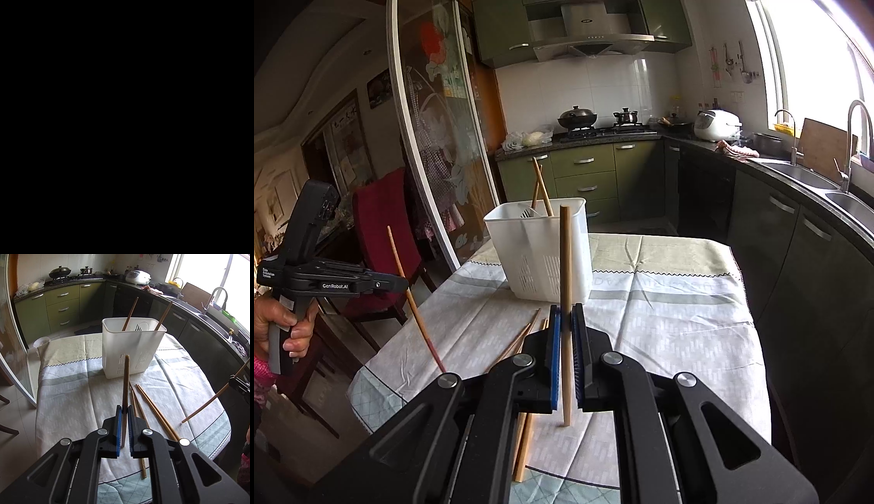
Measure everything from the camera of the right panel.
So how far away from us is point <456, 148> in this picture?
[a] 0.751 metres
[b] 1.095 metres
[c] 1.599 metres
[b]
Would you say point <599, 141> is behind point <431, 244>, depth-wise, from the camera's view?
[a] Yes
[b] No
[b]
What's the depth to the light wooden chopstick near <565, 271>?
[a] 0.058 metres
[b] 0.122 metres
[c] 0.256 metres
[b]
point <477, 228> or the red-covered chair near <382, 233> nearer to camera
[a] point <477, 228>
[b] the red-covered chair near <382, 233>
[b]
